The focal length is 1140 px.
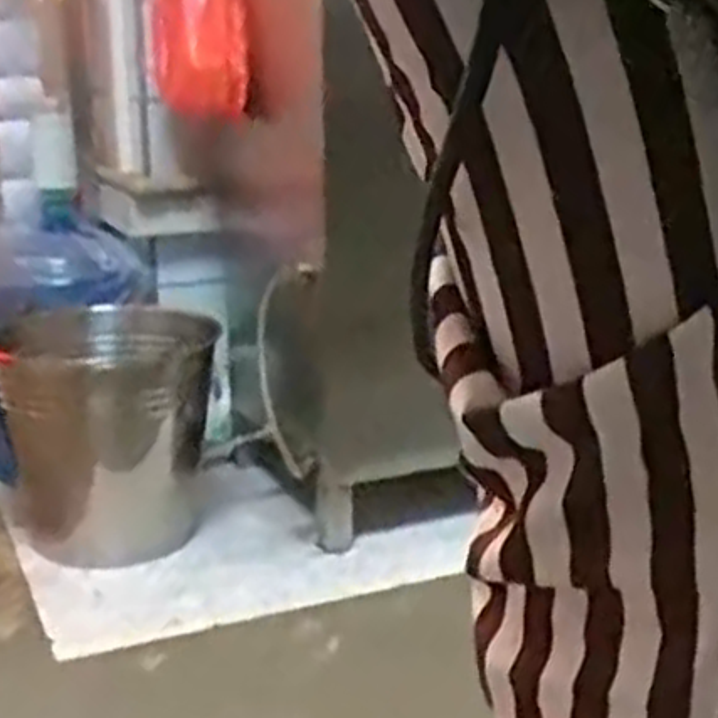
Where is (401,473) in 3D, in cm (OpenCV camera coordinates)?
(5.8, 15.7, 157.1)

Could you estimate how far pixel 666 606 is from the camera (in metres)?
0.270

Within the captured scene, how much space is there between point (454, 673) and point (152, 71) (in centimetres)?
94.1

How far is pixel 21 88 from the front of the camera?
177.0cm

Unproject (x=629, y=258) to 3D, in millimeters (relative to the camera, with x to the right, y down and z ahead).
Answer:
(56, -21, 238)

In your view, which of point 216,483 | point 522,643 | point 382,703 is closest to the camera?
point 522,643

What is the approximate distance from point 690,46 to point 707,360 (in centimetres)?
6.7

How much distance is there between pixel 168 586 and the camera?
1.499 meters

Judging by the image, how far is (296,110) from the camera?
1.522 m

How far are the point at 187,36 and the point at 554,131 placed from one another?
142.3 cm

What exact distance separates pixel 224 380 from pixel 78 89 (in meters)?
0.533

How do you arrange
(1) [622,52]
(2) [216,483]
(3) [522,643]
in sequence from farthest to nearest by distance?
(2) [216,483] > (3) [522,643] > (1) [622,52]

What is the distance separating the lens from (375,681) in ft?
4.040

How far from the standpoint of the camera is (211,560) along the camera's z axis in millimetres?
1565

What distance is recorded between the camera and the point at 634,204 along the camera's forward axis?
0.233 m

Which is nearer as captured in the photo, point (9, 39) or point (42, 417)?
point (42, 417)

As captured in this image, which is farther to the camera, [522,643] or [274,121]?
[274,121]

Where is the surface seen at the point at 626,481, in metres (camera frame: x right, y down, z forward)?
(0.060, 0.027, 0.255)

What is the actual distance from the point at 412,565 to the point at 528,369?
1.284 m

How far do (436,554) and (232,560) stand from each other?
279 mm

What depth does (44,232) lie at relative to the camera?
182.5 cm

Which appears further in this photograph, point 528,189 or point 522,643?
point 522,643

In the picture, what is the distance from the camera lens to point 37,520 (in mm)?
1539
